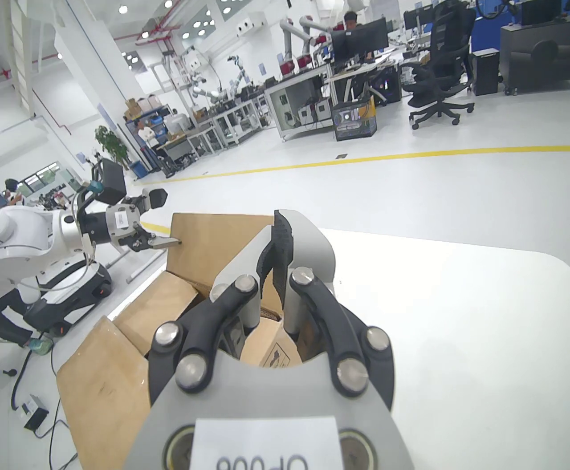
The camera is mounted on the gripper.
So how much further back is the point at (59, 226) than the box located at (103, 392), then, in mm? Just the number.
59
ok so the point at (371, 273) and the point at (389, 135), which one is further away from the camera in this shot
point at (389, 135)
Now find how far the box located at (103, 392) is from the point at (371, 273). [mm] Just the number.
460
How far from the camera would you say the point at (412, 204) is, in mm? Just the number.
1324
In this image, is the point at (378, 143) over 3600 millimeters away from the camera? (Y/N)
N
